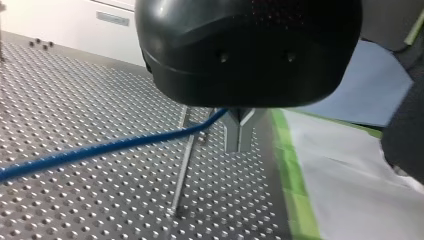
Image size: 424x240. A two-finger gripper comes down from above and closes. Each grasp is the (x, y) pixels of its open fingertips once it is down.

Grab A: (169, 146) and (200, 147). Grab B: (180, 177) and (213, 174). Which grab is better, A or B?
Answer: A

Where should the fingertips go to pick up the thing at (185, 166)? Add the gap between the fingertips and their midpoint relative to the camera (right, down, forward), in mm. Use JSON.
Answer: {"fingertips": [[171, 149], [201, 151]], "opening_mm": 36, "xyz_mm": [-34, 24, 350]}

